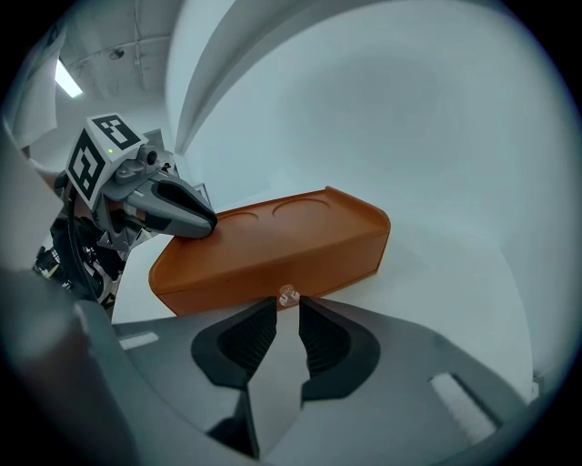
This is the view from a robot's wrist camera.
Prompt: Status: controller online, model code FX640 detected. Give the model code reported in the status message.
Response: FX640

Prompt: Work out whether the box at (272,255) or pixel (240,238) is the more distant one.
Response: pixel (240,238)

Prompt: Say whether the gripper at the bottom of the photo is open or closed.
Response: Nearly closed

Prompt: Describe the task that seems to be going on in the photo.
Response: Handling a box-like object with grippers

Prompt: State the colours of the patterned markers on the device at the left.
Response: The markers are black and white.

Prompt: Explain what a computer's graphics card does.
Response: It processes and produces the images shown on the screen.

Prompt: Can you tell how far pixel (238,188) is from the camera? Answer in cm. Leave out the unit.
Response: 92.3

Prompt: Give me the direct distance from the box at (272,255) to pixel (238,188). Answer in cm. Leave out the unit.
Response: 93.4

